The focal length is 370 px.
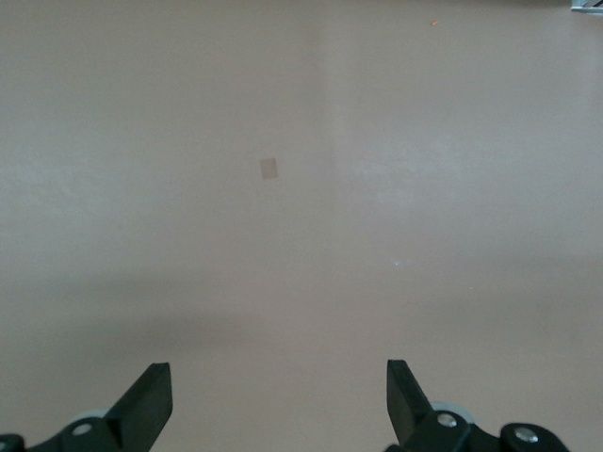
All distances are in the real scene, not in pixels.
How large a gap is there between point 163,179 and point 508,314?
1.901 ft

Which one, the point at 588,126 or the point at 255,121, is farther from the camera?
the point at 588,126

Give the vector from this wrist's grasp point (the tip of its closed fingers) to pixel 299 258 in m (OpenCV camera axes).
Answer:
(0.002, -0.019, 0.393)

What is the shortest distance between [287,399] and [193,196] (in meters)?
0.34

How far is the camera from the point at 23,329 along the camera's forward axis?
0.53m

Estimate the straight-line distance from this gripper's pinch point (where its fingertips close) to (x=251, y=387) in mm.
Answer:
445

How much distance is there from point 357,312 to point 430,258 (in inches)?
5.57

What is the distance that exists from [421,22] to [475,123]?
0.574 feet

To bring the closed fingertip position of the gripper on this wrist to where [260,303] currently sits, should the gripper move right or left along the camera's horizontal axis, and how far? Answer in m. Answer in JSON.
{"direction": "left", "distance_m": 0.057}

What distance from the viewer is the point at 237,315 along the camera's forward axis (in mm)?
556

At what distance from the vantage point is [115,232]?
534 millimetres

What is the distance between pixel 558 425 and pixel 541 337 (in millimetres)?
152

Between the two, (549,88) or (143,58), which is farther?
(549,88)

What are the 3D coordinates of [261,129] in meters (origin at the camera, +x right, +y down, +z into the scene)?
(-0.064, -0.149, 0.541)

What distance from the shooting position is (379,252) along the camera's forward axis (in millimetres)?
565

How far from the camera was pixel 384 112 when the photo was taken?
0.55 meters

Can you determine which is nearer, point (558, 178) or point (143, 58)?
point (143, 58)

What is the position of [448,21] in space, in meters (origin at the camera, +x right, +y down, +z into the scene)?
(0.221, -0.319, 0.552)

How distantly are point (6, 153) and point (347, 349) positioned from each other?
0.58 metres

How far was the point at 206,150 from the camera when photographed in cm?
53.7

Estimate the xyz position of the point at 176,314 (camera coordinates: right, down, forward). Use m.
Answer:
(-0.192, 0.128, 0.548)

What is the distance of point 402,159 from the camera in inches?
22.03

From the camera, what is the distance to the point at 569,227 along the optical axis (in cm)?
58.6

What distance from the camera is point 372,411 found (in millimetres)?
579

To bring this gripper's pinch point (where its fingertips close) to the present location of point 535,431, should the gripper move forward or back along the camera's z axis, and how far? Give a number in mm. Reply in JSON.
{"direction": "back", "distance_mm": 70}
